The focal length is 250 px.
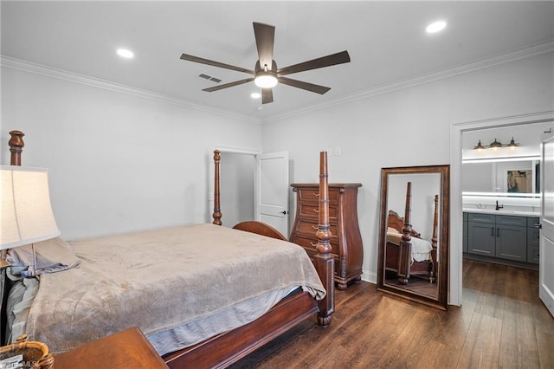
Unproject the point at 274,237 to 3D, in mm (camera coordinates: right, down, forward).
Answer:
(-23, 574, 2709)

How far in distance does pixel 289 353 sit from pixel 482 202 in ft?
15.1

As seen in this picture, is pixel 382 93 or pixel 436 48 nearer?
pixel 436 48

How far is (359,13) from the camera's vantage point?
6.21 feet

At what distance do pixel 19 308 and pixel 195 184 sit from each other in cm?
285

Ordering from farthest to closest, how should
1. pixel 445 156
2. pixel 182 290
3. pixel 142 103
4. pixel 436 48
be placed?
pixel 142 103 > pixel 445 156 > pixel 436 48 > pixel 182 290

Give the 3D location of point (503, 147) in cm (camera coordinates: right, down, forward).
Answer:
(386, -63, 429)

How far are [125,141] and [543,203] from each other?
16.6 feet

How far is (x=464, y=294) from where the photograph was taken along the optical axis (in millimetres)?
3041

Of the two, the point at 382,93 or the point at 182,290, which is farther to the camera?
the point at 382,93

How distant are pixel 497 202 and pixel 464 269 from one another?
1503 millimetres

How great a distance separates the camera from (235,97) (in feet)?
12.3

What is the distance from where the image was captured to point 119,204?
327 cm

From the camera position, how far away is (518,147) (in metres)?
4.16

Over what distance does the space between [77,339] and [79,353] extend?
1.53ft

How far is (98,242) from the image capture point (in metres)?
2.53

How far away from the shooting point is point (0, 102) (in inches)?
99.4

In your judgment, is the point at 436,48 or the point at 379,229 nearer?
the point at 436,48

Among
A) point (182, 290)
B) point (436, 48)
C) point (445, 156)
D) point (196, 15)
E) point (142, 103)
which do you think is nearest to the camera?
point (182, 290)

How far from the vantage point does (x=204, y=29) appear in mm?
2098

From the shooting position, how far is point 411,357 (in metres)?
1.97

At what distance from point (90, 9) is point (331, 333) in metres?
3.27

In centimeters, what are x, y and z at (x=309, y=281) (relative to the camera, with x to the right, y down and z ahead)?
(29, 87, 227)
